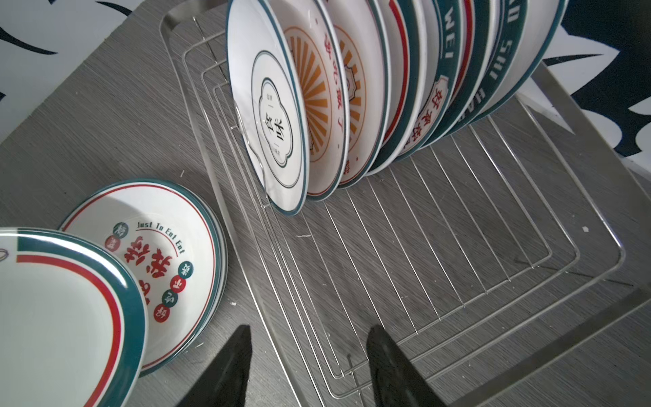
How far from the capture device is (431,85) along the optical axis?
180 mm

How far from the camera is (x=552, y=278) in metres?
0.277

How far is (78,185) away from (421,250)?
46.9cm

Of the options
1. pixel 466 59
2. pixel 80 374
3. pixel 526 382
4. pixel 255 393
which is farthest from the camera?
pixel 526 382

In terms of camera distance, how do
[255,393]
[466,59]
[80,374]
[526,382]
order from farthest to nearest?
[526,382] > [80,374] > [466,59] > [255,393]

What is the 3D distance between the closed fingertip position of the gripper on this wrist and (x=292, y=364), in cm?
21.4

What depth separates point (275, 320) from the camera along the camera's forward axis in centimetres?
27.7

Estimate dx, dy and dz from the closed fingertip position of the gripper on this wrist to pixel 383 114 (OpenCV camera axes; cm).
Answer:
(5.4, -11.3, 7.4)

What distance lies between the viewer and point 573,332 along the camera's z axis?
0.876 ft

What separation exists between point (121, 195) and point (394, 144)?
12.19 inches

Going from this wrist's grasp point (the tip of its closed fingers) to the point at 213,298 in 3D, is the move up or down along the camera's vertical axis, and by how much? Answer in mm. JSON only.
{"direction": "down", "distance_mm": 44}

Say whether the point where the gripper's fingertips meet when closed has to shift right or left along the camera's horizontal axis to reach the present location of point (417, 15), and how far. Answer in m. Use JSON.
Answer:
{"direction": "right", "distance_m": 0.069}

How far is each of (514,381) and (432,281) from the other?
13.1cm

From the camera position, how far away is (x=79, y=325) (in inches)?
8.39

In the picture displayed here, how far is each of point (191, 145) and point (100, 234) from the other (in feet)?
0.484

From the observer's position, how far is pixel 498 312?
27.2 centimetres

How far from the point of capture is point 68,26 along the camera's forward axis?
367 mm

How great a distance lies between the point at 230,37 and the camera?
220mm

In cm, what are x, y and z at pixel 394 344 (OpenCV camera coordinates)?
(2.8, 4.5, 7.8)

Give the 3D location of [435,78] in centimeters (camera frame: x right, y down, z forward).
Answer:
(9.7, -9.3, 17.7)

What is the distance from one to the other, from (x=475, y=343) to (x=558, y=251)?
0.153 m

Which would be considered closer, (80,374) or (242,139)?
(80,374)

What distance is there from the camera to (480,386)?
0.258 meters

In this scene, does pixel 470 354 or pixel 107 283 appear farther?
pixel 470 354

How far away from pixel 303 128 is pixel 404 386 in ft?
0.441

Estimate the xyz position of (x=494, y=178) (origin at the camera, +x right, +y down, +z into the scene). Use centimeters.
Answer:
(24.3, -3.4, 30.3)
